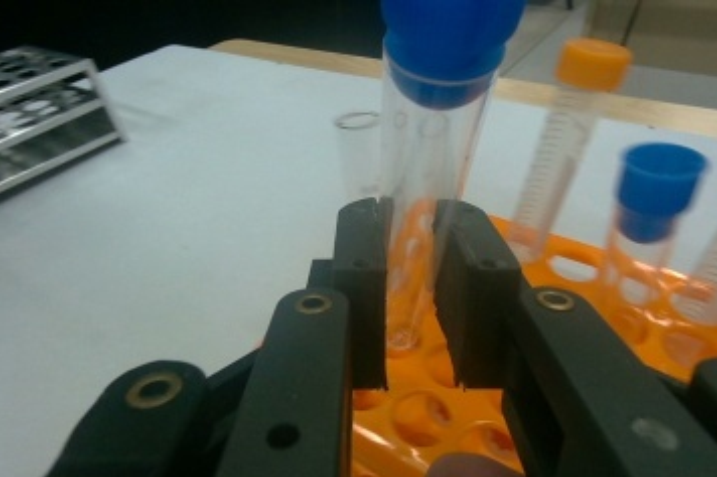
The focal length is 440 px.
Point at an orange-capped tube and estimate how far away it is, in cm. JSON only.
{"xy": [595, 63], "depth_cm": 13.3}
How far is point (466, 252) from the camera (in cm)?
7.9
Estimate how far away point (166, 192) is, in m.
0.331
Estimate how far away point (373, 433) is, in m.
0.132
